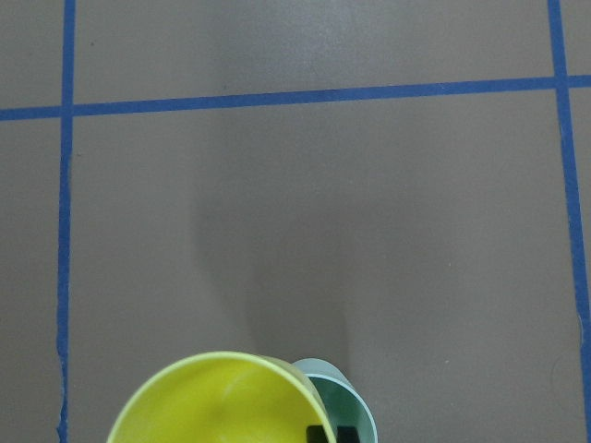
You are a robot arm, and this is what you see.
Relative to the camera, is point [184, 427] farther off than point [383, 265]? (yes/no)
No.
Can you tell how far point [137, 261] is from the camera?
I'd say 347 mm.
Could you work out the distance between point [476, 220] and point [383, 265]?
approx 81 mm
How much is the distance from point [14, 89] to point [554, 418]?
Approximately 512 mm.
Could you work out the distance between point [480, 379] and point [184, 427]?
The distance is about 233 mm.
the depth at point [14, 89]?
Point [14, 89] sits about 364 mm away.
